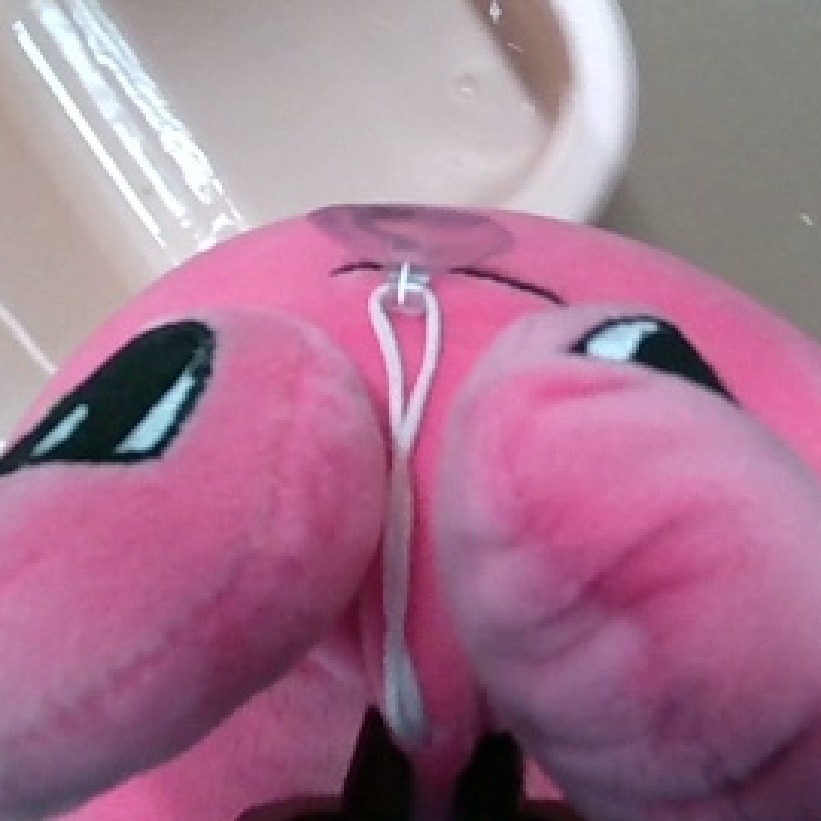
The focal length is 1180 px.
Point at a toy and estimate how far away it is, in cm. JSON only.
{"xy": [460, 469], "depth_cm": 11.4}
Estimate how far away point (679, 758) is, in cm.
9.5
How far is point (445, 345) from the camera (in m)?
0.137
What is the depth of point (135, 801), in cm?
14.7
